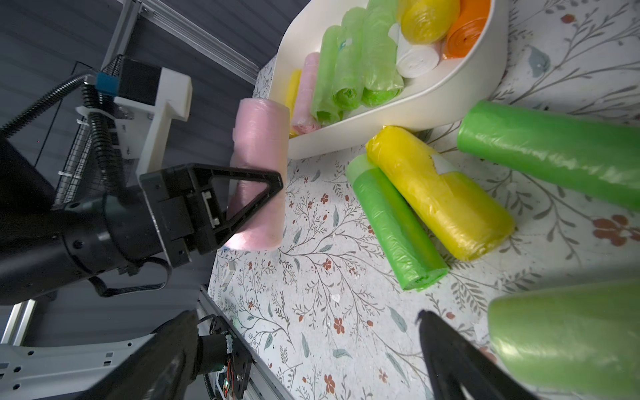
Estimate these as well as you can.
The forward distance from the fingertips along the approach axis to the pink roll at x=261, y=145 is 14.0 cm.
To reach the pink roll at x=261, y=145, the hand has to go left.
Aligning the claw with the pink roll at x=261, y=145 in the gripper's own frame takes 4.6 cm to the left and 3.5 cm up.
